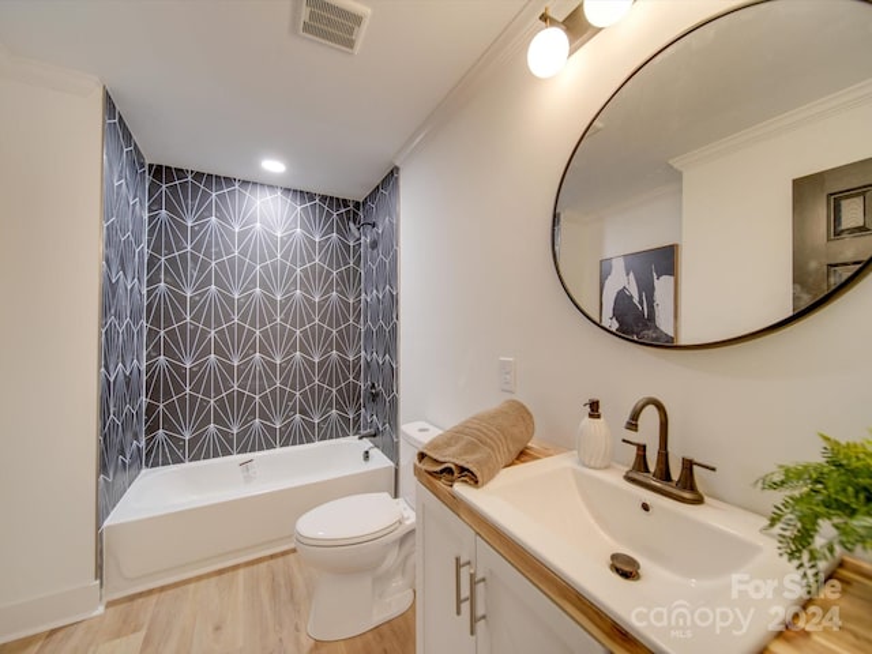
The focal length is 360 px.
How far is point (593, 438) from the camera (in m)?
0.968
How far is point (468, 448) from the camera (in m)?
1.025
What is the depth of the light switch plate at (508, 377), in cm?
143.1
